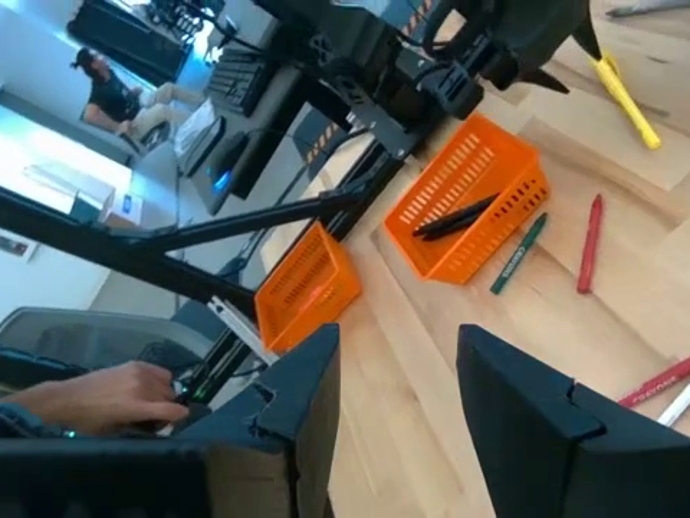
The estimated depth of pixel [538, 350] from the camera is 14.9 in.
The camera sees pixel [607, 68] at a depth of 16.6 in.
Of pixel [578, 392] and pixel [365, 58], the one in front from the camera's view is pixel [578, 392].
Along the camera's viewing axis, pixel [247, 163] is 37.2 in out.
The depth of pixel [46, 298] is 195.0 in.
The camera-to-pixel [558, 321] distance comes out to 14.7 in.
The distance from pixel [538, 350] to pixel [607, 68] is 10.6 in.
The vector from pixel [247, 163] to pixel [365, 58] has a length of 18.9 in.
